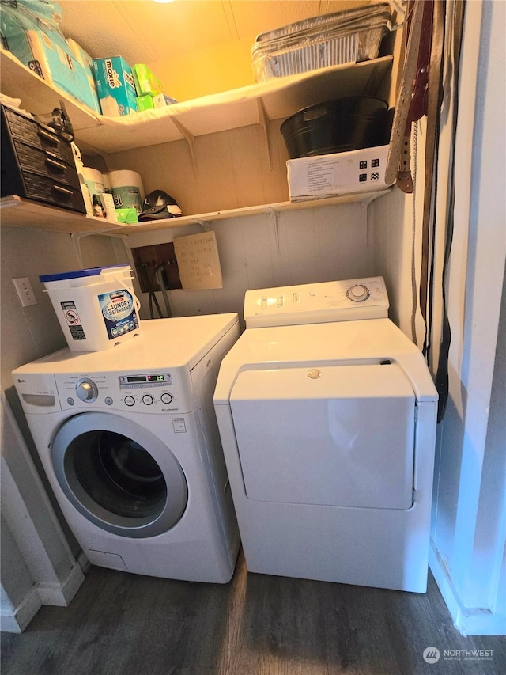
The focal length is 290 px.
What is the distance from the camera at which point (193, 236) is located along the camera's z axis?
1620 mm

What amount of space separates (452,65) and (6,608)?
87.7 inches

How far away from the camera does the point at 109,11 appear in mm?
1124

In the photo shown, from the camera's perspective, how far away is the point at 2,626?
1093 mm

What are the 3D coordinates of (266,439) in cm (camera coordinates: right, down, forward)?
(4, 32, 89)

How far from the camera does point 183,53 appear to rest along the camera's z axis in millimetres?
1409

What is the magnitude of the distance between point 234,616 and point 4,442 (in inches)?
40.8

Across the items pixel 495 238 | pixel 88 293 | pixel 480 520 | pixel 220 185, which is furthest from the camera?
pixel 220 185

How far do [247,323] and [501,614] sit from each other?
1322 millimetres

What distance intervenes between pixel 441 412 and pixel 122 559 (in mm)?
1330

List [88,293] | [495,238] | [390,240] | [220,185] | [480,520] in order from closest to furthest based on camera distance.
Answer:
1. [495,238]
2. [480,520]
3. [88,293]
4. [390,240]
5. [220,185]

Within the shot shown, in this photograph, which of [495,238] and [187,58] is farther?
[187,58]

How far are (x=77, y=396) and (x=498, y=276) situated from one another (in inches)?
47.4

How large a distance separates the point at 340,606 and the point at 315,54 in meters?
2.02

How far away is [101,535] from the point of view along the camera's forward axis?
1.13 metres

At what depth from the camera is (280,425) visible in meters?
0.87

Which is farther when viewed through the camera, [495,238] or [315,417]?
[315,417]

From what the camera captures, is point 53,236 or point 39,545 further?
point 53,236

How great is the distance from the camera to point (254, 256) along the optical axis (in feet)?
5.43

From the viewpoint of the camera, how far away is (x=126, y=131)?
1.36 m

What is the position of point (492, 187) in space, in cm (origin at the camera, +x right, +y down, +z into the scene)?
(52, -33, 63)

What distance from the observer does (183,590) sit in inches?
45.4

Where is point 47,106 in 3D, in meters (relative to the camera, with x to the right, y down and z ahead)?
(-0.80, -0.89, 1.11)
